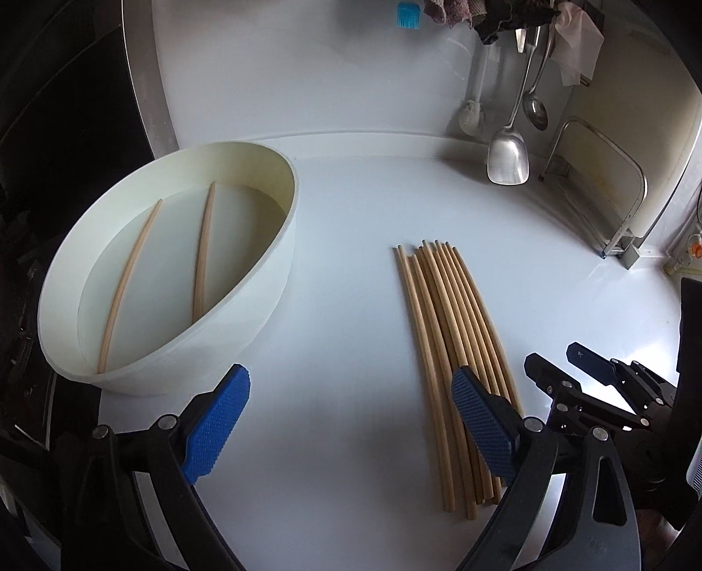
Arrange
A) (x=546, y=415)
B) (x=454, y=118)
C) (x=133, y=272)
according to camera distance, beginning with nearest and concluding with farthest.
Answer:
(x=546, y=415), (x=133, y=272), (x=454, y=118)

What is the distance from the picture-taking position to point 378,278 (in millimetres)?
245

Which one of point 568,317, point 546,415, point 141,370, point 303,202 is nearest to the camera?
point 141,370

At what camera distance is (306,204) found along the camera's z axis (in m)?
0.308

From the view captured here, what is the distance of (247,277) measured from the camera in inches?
5.37

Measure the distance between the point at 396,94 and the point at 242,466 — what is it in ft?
1.554

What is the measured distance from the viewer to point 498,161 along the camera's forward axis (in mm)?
327

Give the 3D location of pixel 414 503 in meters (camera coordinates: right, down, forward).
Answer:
(0.043, 0.141, 0.137)

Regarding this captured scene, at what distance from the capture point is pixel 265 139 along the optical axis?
1.132 feet

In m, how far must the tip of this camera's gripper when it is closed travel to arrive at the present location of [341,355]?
0.072

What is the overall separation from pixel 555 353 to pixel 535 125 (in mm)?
334

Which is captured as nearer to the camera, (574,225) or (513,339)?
(513,339)

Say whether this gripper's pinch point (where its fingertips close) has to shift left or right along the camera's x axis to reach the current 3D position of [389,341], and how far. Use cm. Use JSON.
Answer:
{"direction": "right", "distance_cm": 3.1}

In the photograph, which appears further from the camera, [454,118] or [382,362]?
[454,118]

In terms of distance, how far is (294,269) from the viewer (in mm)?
249

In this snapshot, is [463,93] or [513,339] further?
[463,93]

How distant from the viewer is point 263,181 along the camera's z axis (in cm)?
26.6

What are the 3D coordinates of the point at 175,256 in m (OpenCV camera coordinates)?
(-0.169, -0.036, 0.219)

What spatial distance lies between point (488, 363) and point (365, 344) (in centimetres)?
10.2

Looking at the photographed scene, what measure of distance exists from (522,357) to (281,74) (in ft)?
1.461

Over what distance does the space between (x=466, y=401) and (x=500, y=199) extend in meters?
0.355

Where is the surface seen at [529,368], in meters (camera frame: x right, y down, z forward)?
(0.129, 0.054, 0.158)

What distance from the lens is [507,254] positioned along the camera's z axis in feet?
0.899

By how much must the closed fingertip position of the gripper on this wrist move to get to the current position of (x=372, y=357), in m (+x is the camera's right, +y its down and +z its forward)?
(0.017, 0.014, 0.070)

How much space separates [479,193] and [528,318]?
0.210m

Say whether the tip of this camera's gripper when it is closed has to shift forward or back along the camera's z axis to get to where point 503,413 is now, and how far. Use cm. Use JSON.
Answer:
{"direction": "back", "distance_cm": 5.6}

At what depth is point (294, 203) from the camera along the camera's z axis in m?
0.175
